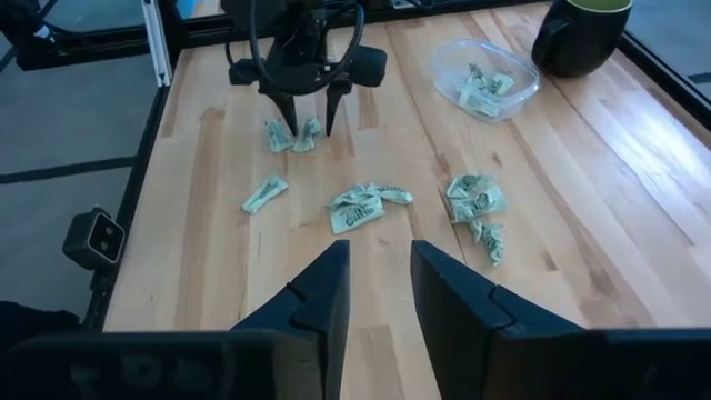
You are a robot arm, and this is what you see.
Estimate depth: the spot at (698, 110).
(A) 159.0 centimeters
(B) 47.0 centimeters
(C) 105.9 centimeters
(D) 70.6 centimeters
(B) 47.0 centimeters

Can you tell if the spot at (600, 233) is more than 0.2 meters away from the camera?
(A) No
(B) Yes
(B) Yes

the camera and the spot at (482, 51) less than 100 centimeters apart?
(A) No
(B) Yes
(B) Yes

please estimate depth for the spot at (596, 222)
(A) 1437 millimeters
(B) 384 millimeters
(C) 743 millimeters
(B) 384 millimeters

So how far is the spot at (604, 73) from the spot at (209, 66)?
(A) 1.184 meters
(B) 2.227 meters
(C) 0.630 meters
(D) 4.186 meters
(C) 0.630 meters

